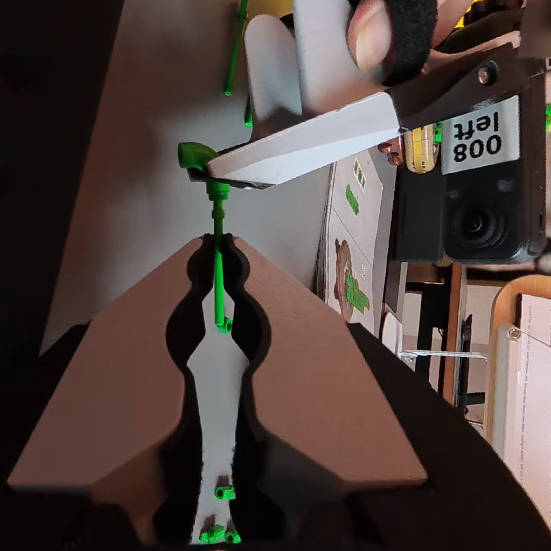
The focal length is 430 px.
Comparing how far the spot at (93, 334) and the open booklet at pixel (352, 264) are from the camera, the farther is the open booklet at pixel (352, 264).
Measured from the camera, the closer of the spot at (371, 287) and the spot at (388, 77) is the spot at (388, 77).
The range from the camera to the spot at (273, 143) is 13.7 cm.
The spot at (53, 53) sits 8.9 cm from the camera.
Looking through the camera, the spot at (506, 305) is about 52.9 cm away.
The open booklet at pixel (352, 264) and the spot at (53, 53) sit about 33.8 cm from each other.
